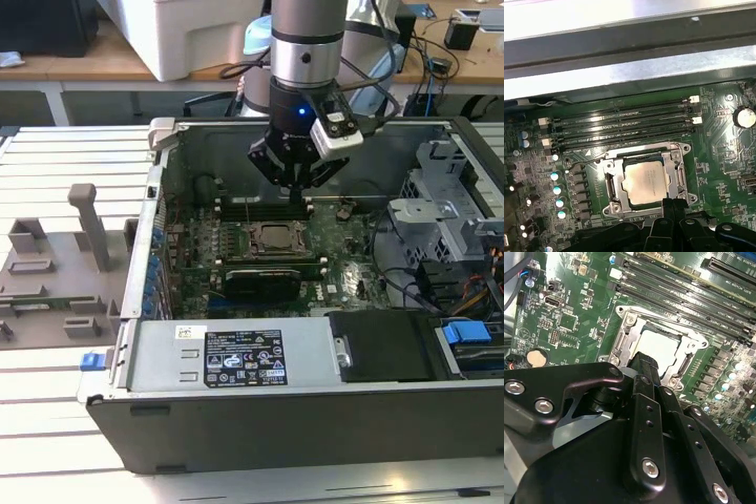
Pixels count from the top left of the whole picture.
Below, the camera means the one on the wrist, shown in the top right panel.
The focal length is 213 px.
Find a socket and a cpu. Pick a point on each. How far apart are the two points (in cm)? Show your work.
Socket: pixel (613, 183), depth ~ 22.3 cm
Cpu: pixel (645, 180), depth ~ 22.1 cm
Offset across the image ~ 3.4 cm
Depth offset = 22.3 - 22.1 = 0.2 cm
Total distance = sqrt(offset across the image**2 + depth offset**2) = sqrt(3.4**2 + 0.2**2) = 3.4 cm
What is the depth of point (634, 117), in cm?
22.2
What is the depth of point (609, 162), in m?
0.221
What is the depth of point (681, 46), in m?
0.072
